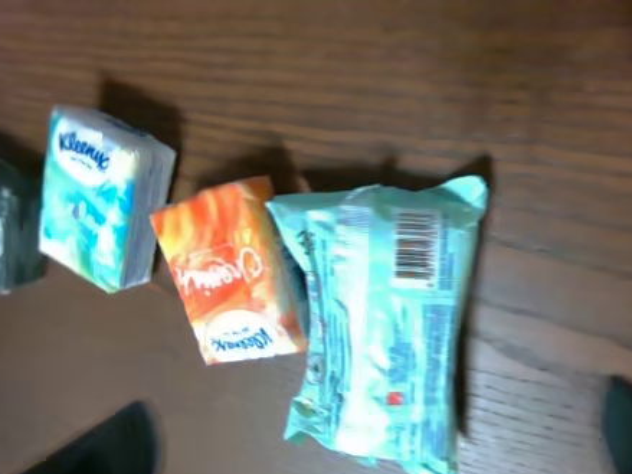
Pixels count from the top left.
The packet at x=213, y=229 sits 19.2 cm from the camera.
Taking its longest dimension, the packet at x=213, y=229 measures about 7.3 cm.
